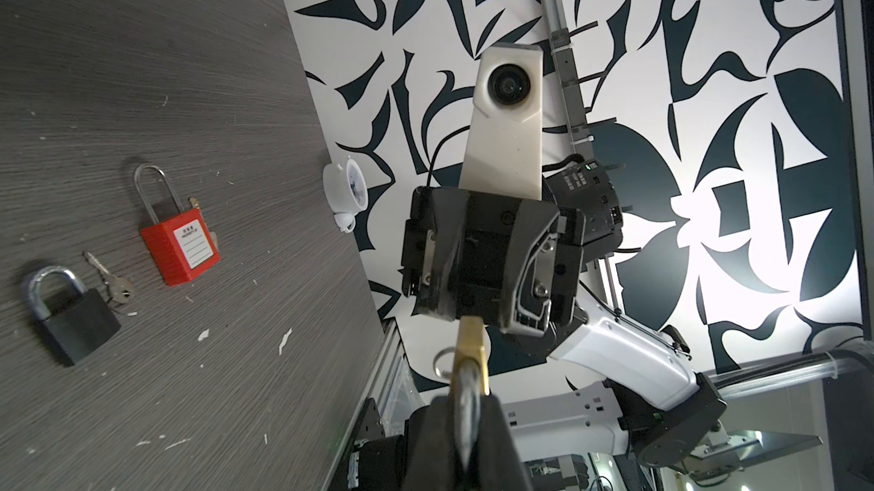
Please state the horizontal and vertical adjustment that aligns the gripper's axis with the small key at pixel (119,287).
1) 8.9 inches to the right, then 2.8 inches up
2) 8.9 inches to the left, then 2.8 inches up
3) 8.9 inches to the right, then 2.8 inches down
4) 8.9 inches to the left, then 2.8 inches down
4

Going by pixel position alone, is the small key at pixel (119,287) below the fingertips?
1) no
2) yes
1

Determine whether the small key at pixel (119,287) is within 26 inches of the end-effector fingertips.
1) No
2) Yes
2

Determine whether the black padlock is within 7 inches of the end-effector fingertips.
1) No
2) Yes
1

